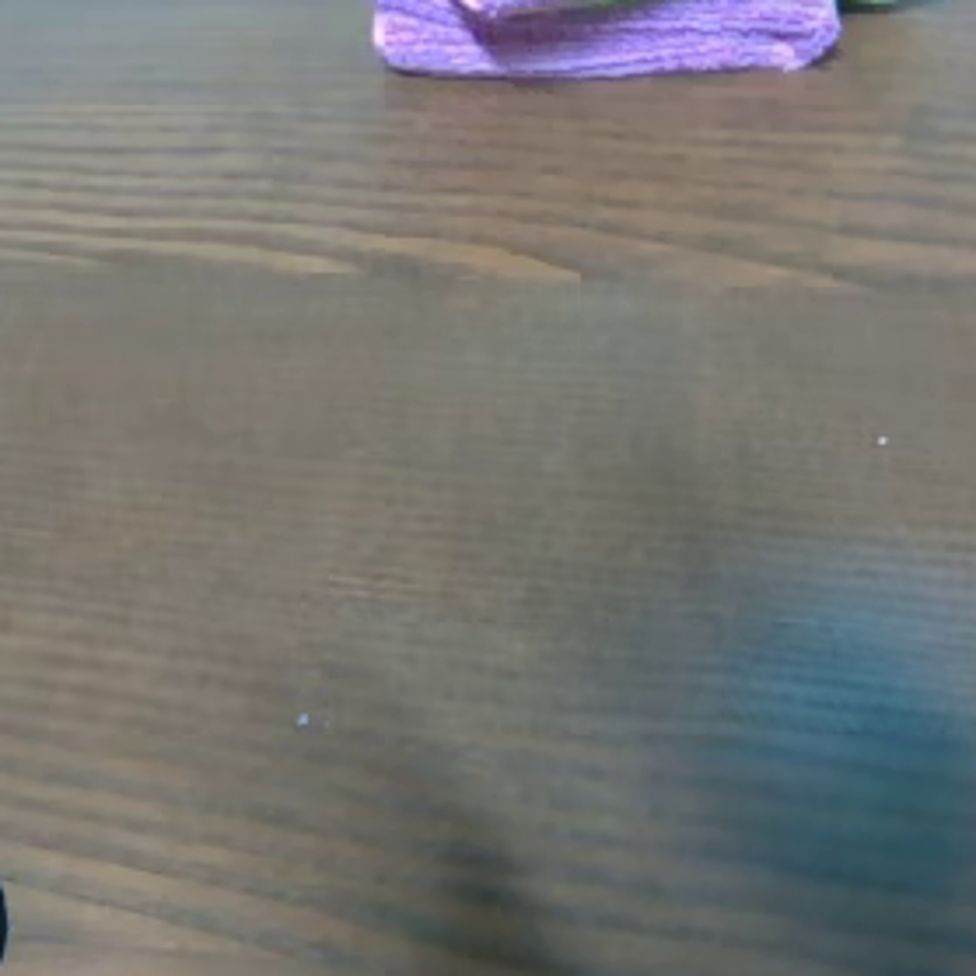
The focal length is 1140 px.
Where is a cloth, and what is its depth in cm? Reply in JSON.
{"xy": [757, 29], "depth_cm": 35.8}
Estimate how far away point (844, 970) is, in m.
0.195
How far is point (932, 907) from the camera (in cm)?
20.0
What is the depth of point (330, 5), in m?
0.411
